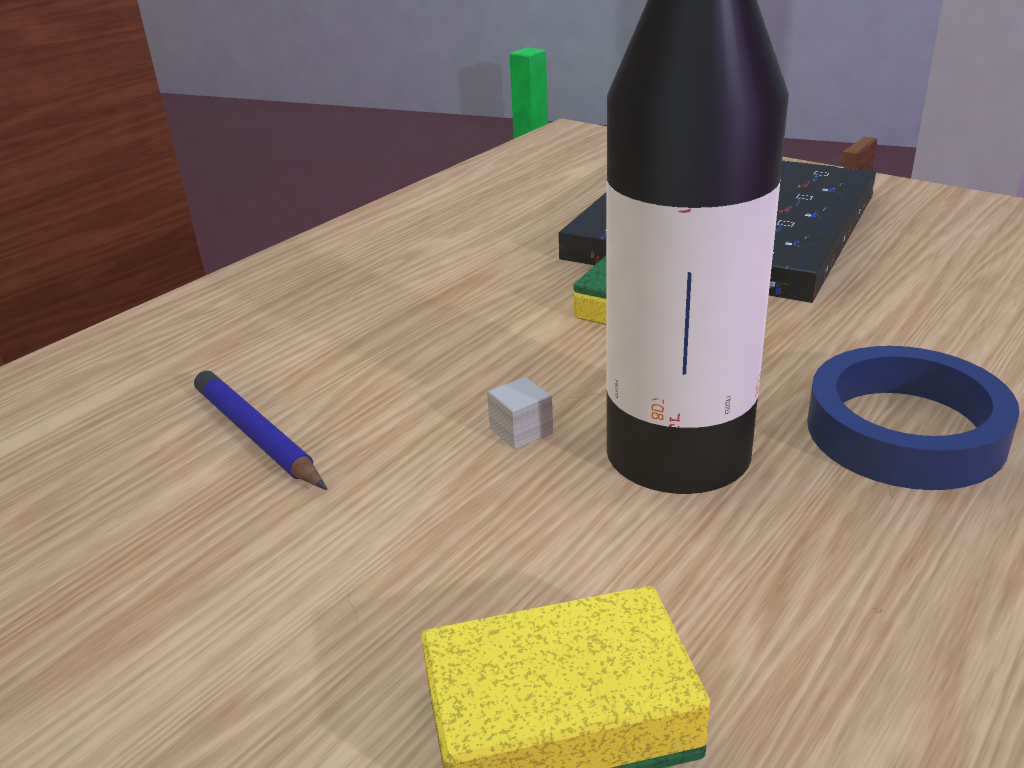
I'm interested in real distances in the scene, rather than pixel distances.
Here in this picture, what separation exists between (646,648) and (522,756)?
6.1 cm

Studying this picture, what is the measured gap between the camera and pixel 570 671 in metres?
0.337

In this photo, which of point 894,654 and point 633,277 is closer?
point 894,654

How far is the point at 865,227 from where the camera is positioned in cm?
72.9

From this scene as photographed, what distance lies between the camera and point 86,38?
1.613 meters

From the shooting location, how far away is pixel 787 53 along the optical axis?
125.46 inches

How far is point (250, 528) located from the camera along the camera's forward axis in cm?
46.1

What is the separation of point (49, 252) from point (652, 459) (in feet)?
5.017

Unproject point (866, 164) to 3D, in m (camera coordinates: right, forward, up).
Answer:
(0.995, 2.641, 0.616)

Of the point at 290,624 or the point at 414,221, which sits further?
the point at 414,221

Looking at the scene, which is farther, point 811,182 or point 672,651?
point 811,182

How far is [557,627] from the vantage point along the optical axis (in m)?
0.355

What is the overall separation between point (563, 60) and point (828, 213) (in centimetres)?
301.1

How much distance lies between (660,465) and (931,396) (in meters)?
0.176

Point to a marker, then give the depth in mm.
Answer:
(258, 429), 511 mm

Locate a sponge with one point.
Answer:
[567,687]

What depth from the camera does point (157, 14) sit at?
162.55 inches

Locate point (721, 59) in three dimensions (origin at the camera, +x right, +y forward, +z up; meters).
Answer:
(0.081, 0.364, 0.126)

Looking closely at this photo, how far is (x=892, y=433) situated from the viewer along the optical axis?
0.460 m
